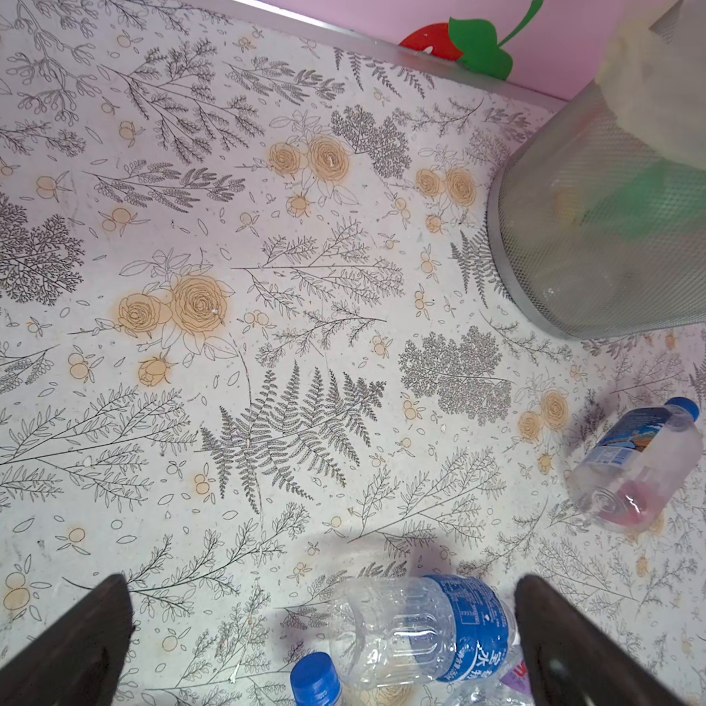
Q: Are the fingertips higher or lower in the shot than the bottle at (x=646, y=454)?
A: lower
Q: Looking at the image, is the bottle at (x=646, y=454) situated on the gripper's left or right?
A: right
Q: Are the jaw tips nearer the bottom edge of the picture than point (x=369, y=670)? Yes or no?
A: no
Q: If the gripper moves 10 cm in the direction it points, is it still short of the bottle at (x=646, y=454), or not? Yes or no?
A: yes
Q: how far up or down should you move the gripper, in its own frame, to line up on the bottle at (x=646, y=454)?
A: 14.8 cm down
